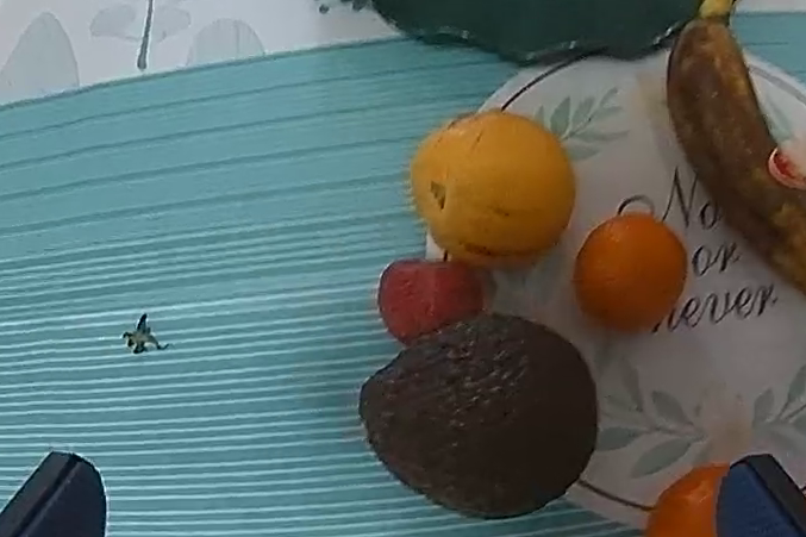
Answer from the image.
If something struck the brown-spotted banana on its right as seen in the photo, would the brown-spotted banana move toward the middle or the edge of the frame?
the middle

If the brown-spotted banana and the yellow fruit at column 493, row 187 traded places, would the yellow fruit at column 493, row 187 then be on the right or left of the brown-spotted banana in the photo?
right

